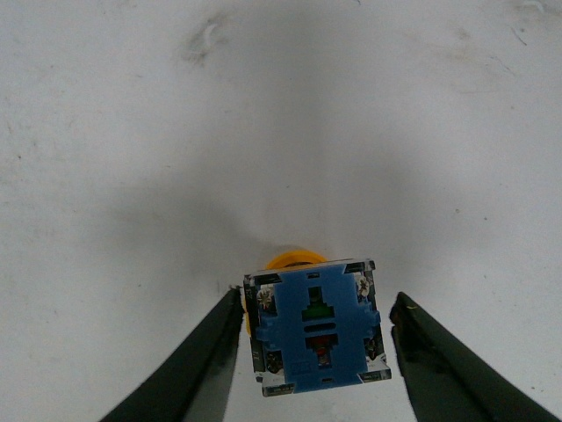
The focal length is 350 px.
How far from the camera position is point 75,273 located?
0.158 meters

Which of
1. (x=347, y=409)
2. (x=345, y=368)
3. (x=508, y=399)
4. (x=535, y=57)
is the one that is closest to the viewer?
(x=508, y=399)

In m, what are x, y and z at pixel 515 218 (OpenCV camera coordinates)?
(0.114, 0.001, 0.169)

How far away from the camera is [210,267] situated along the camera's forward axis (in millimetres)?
160

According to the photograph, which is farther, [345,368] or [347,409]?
[347,409]

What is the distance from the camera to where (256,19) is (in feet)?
0.582

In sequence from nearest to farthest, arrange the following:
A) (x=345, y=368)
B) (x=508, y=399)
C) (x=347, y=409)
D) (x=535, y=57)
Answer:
(x=508, y=399) < (x=345, y=368) < (x=347, y=409) < (x=535, y=57)

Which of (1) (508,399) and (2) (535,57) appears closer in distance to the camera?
(1) (508,399)

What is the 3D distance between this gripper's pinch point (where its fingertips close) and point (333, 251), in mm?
64

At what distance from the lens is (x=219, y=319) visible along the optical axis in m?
0.083

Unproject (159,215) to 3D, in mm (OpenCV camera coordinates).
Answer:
(-57, 0, 163)

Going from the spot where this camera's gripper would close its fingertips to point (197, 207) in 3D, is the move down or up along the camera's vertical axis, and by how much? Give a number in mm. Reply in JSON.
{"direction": "up", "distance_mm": 26}

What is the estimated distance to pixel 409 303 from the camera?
0.092 meters

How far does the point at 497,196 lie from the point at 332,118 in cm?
8.9

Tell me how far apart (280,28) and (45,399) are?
20.5 centimetres

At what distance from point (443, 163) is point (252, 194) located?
0.310ft

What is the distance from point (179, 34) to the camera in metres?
0.175

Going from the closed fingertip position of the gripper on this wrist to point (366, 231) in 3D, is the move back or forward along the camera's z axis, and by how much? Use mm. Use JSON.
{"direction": "forward", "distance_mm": 63}

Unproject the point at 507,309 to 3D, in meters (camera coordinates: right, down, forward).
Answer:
(0.107, 0.044, 0.163)

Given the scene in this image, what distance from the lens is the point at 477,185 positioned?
17.0 centimetres

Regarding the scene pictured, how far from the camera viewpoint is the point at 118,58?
172mm

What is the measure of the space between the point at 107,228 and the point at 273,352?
111 millimetres

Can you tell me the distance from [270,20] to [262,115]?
0.168 ft

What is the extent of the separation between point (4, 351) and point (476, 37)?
0.272 m

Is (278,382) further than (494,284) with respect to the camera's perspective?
No

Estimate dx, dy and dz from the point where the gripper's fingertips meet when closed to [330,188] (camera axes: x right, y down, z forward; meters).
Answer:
(0.014, -0.034, 0.065)

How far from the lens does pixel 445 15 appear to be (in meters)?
0.181
